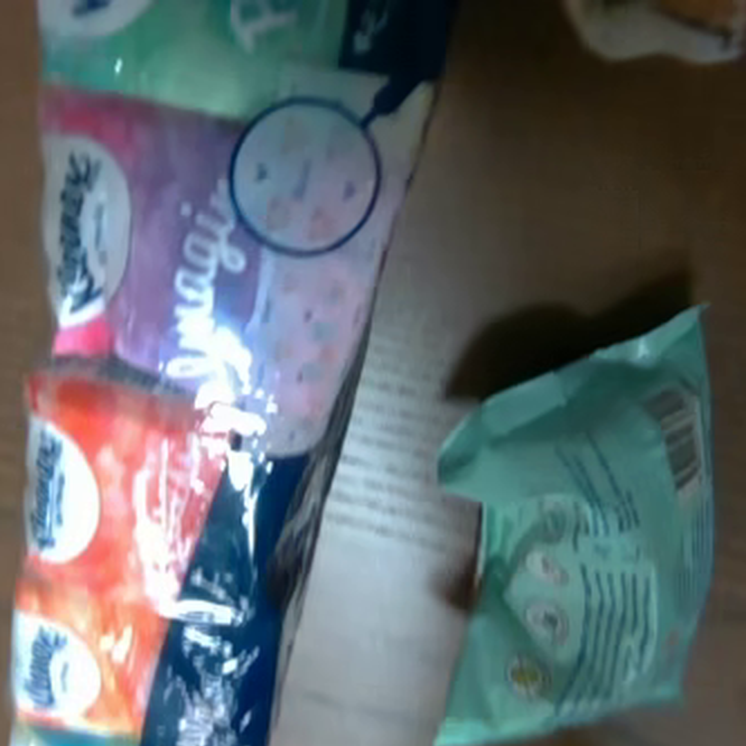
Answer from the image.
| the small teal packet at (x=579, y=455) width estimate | 5.7 cm. |
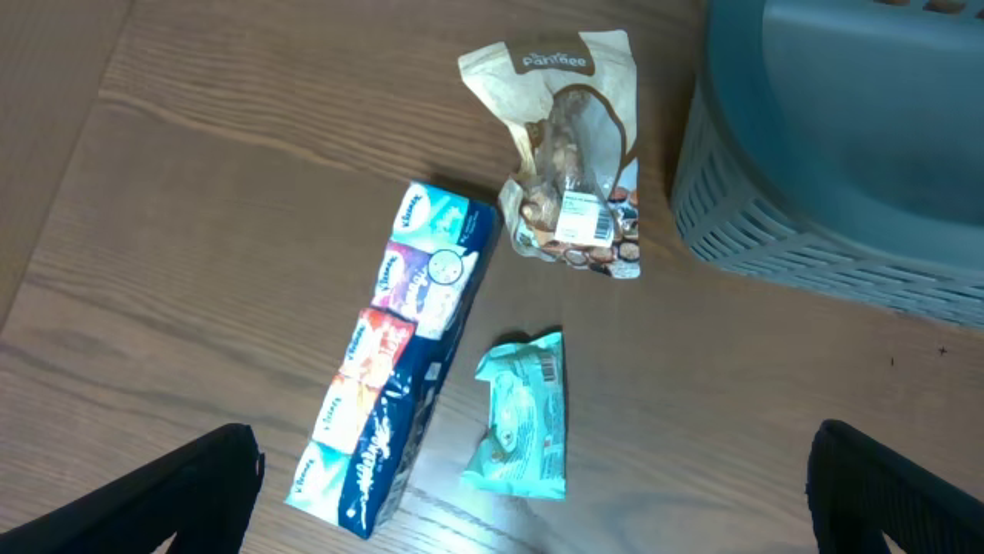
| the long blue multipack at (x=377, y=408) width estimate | 8.0 cm. |
